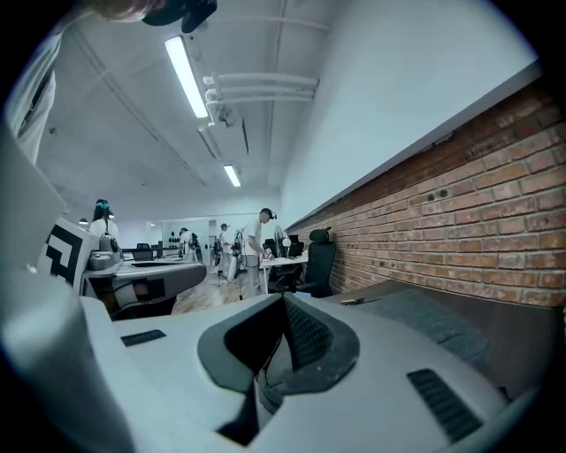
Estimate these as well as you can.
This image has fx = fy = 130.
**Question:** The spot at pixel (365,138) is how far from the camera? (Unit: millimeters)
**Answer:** About 655 millimeters.

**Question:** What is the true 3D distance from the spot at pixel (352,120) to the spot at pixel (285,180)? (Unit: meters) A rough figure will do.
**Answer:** Straight line: 2.97 meters.

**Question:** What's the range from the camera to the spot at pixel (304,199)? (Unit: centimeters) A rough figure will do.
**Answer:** Its depth is about 202 centimeters.

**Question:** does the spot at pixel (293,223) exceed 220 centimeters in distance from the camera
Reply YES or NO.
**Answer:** YES

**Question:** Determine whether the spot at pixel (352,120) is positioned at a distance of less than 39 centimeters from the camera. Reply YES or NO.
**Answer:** NO

